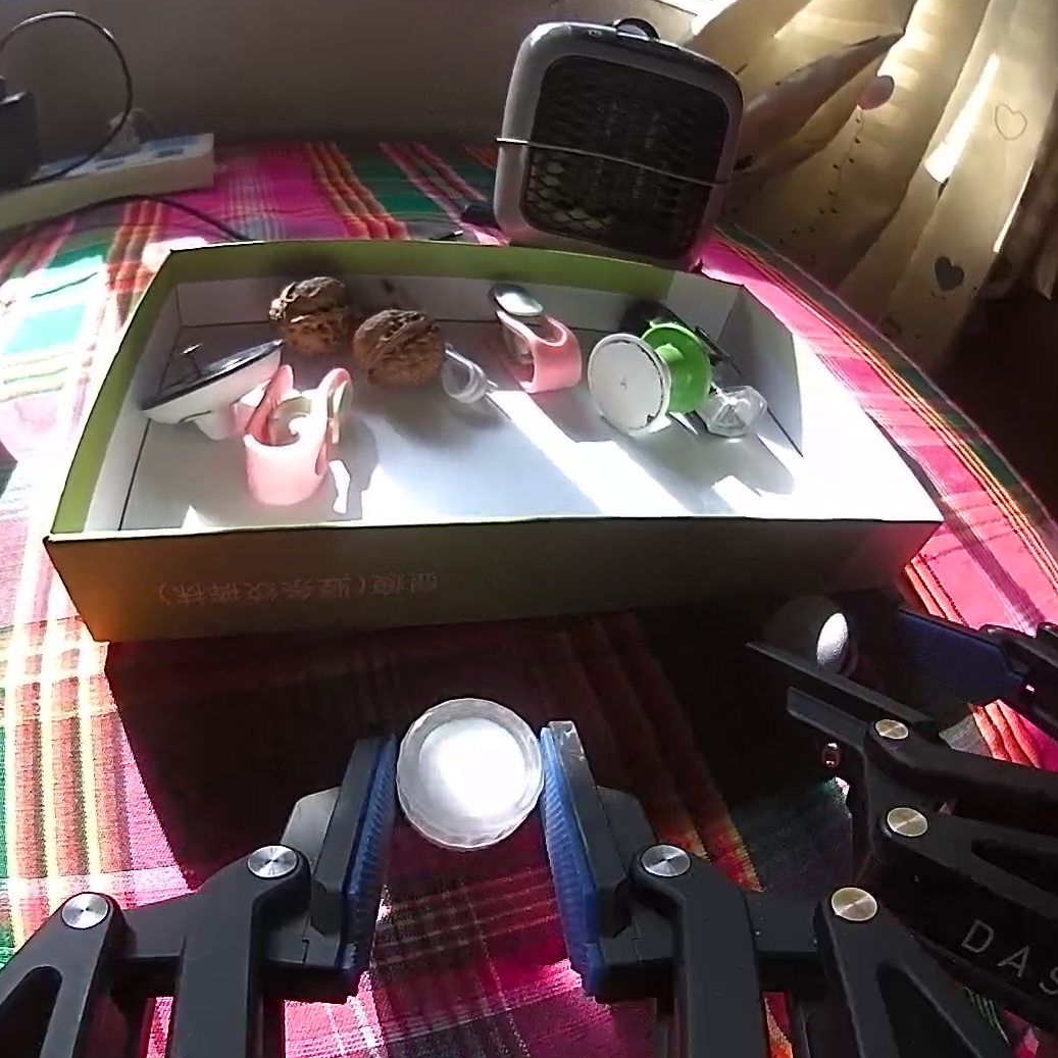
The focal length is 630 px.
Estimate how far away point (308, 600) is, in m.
0.12
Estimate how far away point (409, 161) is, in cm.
40.0
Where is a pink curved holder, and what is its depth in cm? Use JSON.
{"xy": [293, 445], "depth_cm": 15.1}
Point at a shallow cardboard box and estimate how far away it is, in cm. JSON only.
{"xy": [466, 583], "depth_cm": 13.1}
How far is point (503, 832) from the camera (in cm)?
10.8
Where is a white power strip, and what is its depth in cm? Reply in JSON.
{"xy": [99, 169], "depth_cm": 28.9}
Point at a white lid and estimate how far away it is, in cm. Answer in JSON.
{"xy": [468, 787], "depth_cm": 10.9}
